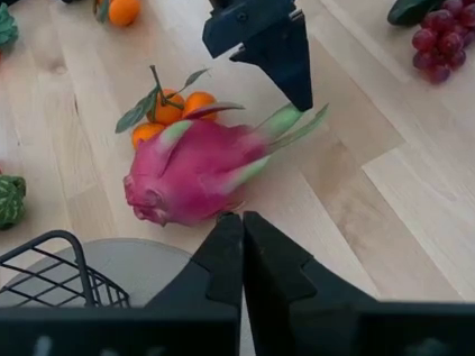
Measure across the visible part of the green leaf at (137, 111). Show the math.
Physical size ≈ 5.7 cm
Edges: (115, 132), (155, 96)
Apparent size = √((155 − 115)² + (132 − 96)²) = 54 px
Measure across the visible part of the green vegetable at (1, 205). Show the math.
Physical size ≈ 5.5 cm
Edges: (1, 175), (1, 228)
Apparent size = 228 − 175 = 53 px
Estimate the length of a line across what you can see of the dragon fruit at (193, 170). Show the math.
Physical size ≈ 16.2 cm
Edges: (132, 208), (296, 109)
Apparent size = √((296 − 132)² + (208 − 109)²) = 192 px
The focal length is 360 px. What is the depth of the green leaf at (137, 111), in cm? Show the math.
Depth = focal length × physical size / apparent size = 360 × 5.7 / 54 = 38.0 cm
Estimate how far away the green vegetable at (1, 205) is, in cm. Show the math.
Depth = focal length × physical size / apparent size = 360 × 5.5 / 53 = 37.4 cm
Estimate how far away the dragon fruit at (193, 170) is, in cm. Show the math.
Depth = focal length × physical size / apparent size = 360 × 16.2 / 192 = 30.4 cm
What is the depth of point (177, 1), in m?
0.49
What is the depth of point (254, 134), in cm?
30.7
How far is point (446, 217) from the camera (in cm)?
29.1
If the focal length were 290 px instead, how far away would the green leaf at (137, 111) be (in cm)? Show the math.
Depth = focal length × physical size / apparent size = 290 × 5.7 / 54 = 30.6 cm
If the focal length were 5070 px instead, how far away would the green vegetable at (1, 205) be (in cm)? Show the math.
Depth = focal length × physical size / apparent size = 5070 × 5.5 / 53 = 526.1 cm
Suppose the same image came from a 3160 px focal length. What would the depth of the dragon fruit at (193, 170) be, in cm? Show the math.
Depth = focal length × physical size / apparent size = 3160 × 16.2 / 192 = 266.6 cm
